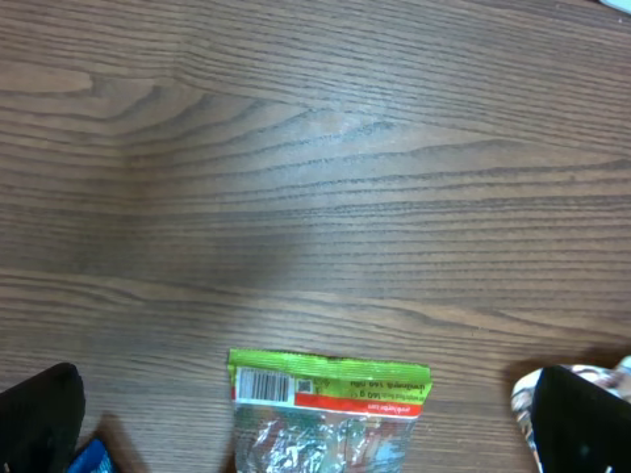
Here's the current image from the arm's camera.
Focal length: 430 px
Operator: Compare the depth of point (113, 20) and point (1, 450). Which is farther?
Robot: point (113, 20)
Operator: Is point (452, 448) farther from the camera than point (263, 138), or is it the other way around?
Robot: point (452, 448)
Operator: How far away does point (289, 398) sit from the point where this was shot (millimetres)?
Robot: 271 millimeters
